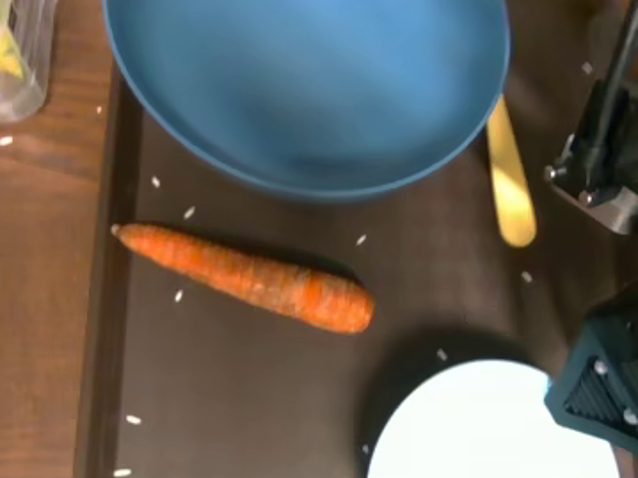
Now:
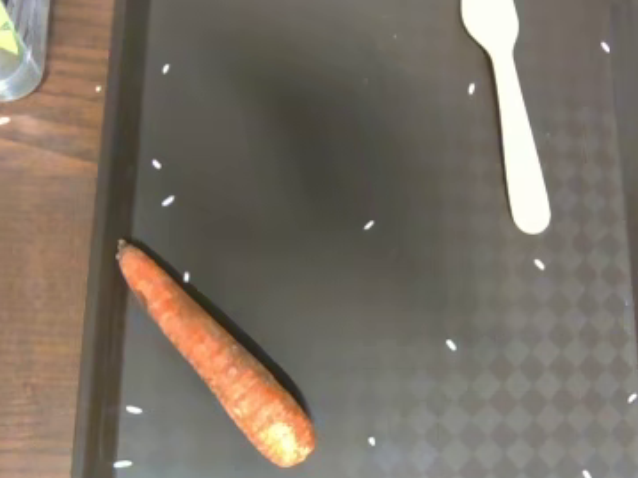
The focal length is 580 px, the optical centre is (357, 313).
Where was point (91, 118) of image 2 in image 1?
[93, 138]
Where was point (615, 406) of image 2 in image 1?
hidden
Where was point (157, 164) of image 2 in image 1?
[156, 182]
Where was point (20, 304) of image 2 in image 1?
[22, 318]
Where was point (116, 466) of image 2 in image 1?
[116, 475]
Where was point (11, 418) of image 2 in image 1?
[13, 429]
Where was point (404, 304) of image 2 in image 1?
[396, 316]
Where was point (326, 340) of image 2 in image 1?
[320, 351]
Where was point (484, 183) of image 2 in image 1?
[472, 199]
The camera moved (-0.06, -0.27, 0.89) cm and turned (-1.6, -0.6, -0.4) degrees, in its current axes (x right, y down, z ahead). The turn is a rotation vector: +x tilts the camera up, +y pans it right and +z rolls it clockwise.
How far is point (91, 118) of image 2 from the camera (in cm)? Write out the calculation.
Match in image 1: (93, 138)
Lens distortion: small
Corrected for the turn = (93, 138) rotated by (1.6, 0.6, 0.4) degrees = (99, 119)
Shift in x = 99 - 91 = 8 px, too small to triangulate
Depth by eye ≈ 28.9 cm
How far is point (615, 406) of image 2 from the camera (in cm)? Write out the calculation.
Match in image 1: hidden, so can't triangulate
Depth by eye ≈ 31.4 cm
